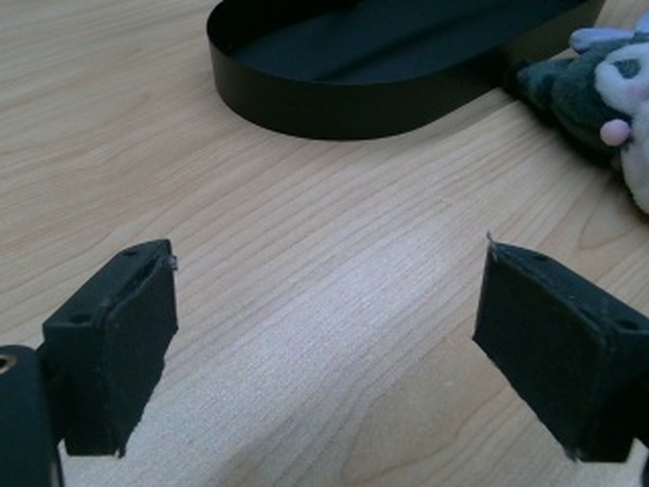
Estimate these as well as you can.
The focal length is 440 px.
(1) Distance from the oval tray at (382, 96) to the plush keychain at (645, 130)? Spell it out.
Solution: Four inches
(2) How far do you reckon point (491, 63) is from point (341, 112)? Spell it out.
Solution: Four inches
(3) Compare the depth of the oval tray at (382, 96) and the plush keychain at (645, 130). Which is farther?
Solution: The oval tray
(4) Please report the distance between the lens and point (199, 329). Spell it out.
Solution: Six inches
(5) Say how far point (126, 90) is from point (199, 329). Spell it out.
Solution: Seven inches
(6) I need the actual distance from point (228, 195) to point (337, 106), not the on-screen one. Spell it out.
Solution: Three inches
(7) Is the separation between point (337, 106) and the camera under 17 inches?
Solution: Yes
